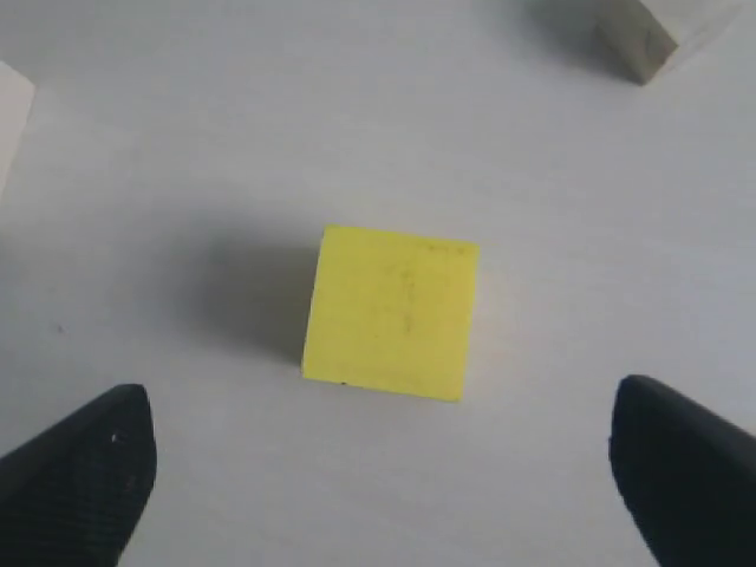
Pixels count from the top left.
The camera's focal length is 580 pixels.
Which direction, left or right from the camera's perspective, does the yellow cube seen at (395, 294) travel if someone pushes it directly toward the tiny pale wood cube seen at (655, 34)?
Right.
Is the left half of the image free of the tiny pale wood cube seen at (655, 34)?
Yes.
